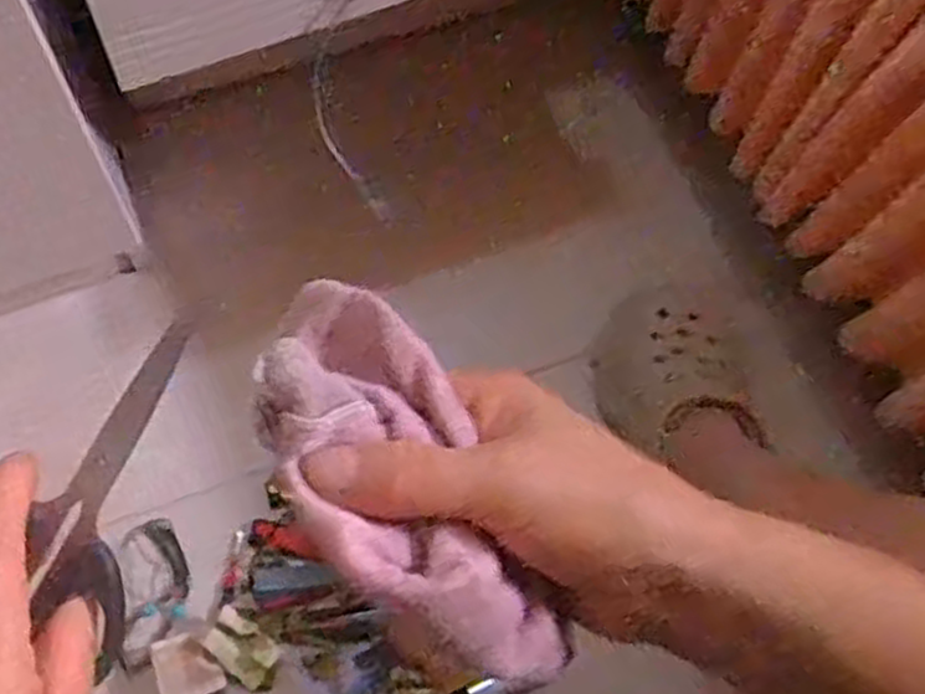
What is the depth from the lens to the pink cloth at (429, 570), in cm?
28.3
